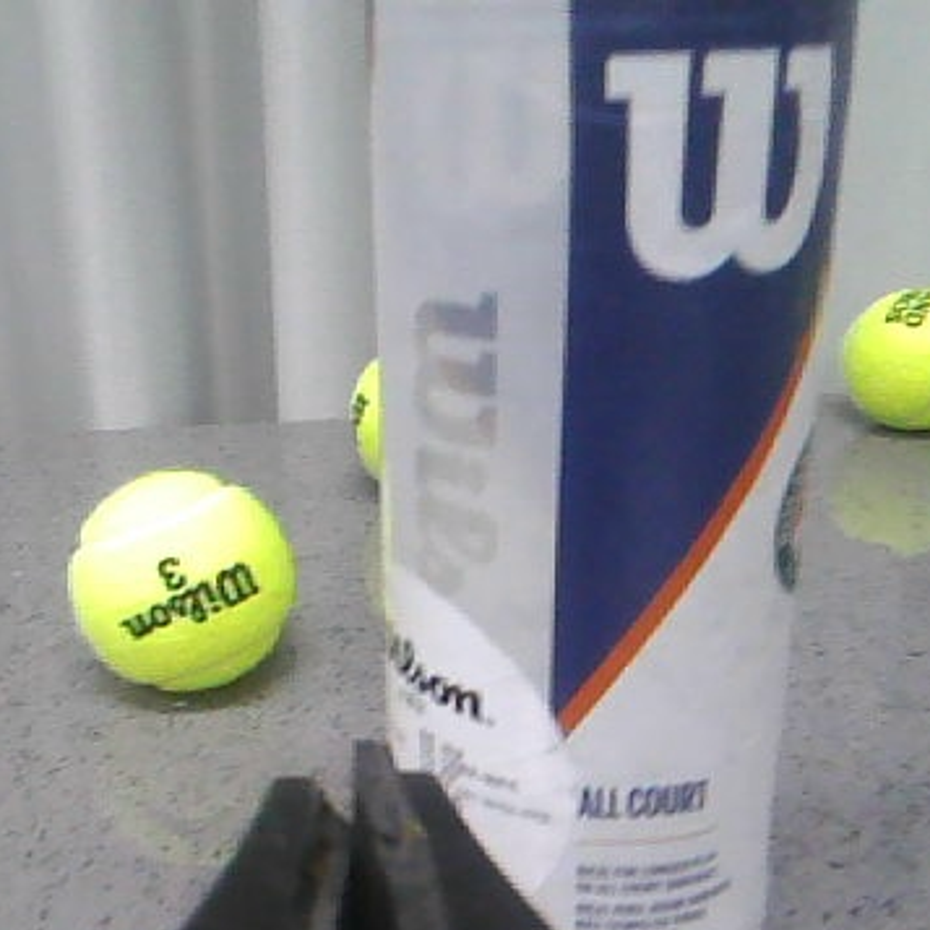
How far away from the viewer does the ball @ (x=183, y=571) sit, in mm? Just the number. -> 363
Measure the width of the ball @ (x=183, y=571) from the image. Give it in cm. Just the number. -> 6.4
